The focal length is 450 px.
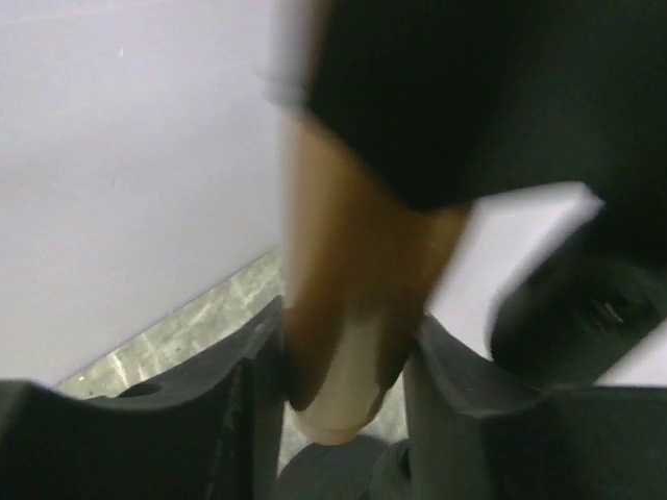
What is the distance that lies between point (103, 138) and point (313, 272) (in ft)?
0.466

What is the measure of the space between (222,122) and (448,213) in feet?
0.604

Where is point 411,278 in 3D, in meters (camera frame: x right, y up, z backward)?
(0.014, -0.005, -0.078)

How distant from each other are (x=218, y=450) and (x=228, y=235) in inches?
10.03

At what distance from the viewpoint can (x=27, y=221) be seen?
18.8 centimetres

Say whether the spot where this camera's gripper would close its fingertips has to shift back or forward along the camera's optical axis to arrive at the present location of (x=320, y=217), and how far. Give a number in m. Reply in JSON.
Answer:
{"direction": "back", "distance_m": 0.079}

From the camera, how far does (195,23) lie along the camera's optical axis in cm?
17.1

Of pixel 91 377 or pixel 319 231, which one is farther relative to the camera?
pixel 91 377

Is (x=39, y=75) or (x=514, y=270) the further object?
(x=514, y=270)

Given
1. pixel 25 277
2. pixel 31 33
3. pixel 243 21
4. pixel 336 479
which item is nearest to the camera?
pixel 31 33

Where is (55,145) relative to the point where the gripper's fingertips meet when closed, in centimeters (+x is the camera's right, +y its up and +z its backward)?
(-10.6, 5.6, -2.2)

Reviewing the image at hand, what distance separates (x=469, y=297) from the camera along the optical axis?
34.2 centimetres

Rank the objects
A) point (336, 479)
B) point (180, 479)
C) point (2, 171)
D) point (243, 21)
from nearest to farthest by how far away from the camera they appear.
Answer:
1. point (180, 479)
2. point (2, 171)
3. point (243, 21)
4. point (336, 479)

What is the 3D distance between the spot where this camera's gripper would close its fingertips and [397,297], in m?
0.068

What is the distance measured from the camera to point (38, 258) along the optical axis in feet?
0.677

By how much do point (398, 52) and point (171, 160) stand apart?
193 mm

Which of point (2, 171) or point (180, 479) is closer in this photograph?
point (180, 479)

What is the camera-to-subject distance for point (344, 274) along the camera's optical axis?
77 mm

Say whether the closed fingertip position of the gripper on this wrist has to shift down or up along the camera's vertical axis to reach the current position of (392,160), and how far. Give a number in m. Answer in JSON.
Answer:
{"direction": "up", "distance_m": 0.030}

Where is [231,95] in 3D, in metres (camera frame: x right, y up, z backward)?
(-0.047, 0.073, -0.215)

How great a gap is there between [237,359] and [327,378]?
0.081 ft

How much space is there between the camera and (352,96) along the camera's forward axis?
5.3cm

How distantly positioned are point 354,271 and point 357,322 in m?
0.015

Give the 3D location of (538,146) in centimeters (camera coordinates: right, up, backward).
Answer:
(2.8, 1.4, -5.9)

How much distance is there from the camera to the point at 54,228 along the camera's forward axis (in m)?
0.201

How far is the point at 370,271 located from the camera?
7.6 cm

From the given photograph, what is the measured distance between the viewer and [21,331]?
235 mm
